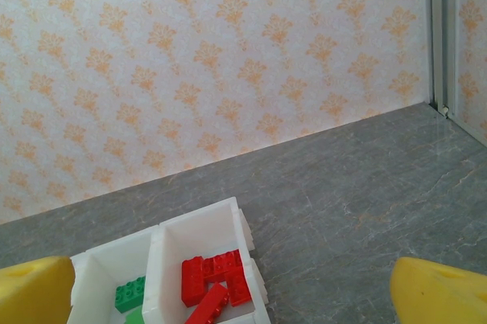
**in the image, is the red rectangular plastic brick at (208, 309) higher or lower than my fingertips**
lower

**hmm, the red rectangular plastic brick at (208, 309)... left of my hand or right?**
left

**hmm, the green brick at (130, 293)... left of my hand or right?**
left

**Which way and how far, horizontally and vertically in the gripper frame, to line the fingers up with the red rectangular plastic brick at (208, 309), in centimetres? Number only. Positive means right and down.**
[-2.9, 25.5]

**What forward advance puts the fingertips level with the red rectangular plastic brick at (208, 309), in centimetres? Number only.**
18.4

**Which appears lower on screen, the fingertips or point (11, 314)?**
point (11, 314)

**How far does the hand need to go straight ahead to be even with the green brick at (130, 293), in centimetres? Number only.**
24.5

